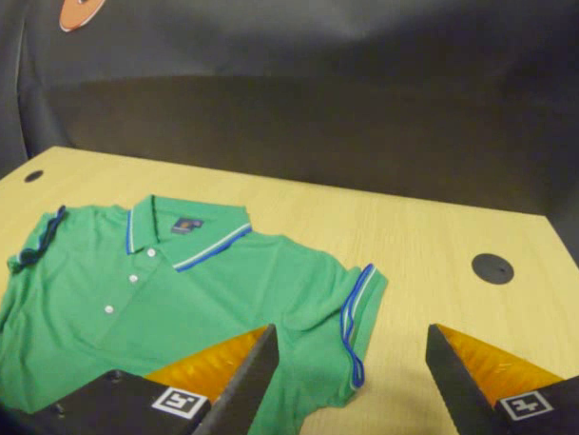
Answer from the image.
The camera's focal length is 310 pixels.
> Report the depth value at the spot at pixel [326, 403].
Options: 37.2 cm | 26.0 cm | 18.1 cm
18.1 cm
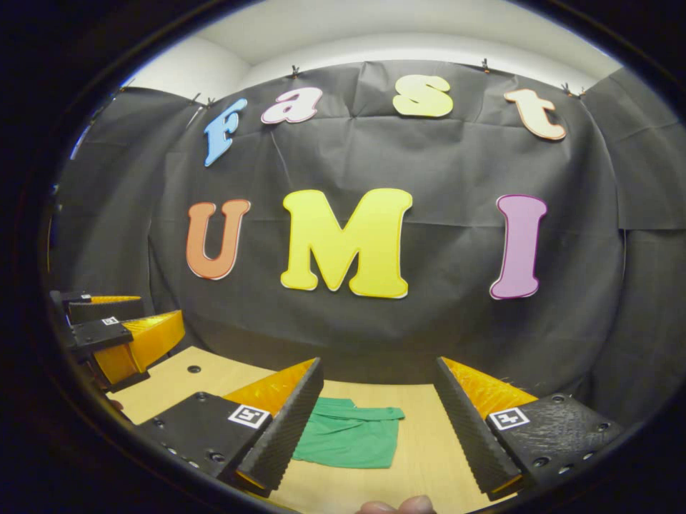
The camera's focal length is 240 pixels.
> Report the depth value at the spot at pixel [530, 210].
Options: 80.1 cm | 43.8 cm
43.8 cm
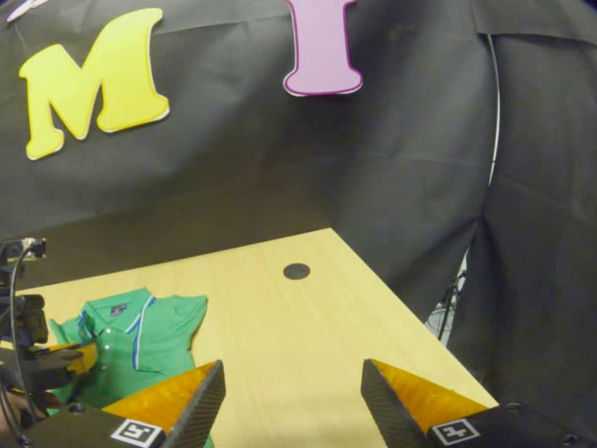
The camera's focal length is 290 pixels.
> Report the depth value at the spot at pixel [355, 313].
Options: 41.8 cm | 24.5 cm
41.8 cm
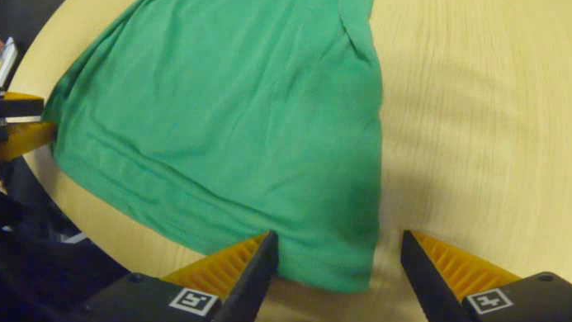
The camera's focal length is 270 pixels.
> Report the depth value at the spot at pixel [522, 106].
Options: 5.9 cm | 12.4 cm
12.4 cm
